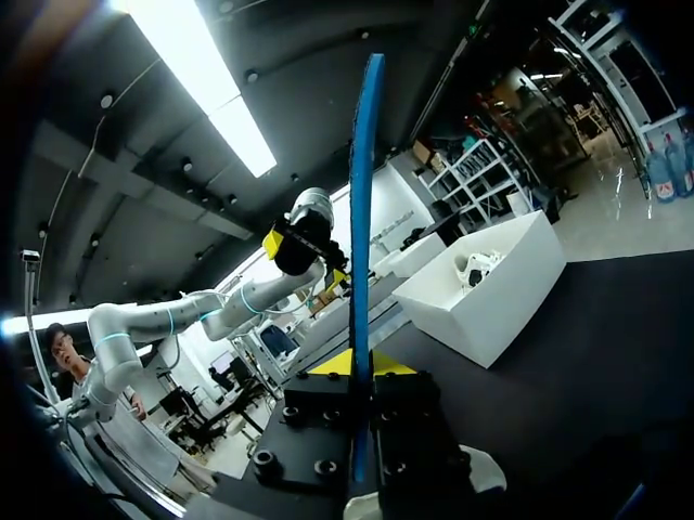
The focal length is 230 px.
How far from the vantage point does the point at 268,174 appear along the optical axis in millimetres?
3786

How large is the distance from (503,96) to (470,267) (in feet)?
17.020

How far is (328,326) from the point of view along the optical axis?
1.839 m

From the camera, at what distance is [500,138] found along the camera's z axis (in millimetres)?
2322

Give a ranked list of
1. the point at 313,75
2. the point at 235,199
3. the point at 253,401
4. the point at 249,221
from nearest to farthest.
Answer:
the point at 313,75, the point at 235,199, the point at 253,401, the point at 249,221

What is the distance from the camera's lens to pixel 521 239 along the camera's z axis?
1.074ft

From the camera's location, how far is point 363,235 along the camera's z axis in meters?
0.087

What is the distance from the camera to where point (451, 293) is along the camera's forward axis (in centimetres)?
68.3

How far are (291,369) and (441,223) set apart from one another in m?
2.936

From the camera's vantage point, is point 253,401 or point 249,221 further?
point 249,221

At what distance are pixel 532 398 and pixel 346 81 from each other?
393.0cm

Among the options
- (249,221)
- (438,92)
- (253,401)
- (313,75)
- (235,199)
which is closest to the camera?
(313,75)

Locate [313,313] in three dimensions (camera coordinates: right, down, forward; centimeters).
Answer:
(-97.9, 92.9, 436.5)

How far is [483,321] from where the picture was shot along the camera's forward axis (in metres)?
0.317

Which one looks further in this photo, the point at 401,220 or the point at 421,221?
the point at 421,221

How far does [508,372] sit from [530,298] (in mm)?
145

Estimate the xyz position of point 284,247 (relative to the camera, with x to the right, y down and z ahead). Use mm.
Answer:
(-135, -33, 373)

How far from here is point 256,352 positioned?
1848 millimetres

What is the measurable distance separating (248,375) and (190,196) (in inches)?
93.12

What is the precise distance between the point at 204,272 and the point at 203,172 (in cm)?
285.8

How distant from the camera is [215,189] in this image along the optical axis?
296.3cm

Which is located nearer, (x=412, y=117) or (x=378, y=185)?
(x=412, y=117)

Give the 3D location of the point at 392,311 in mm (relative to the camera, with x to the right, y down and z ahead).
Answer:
(140, 221, 1105)
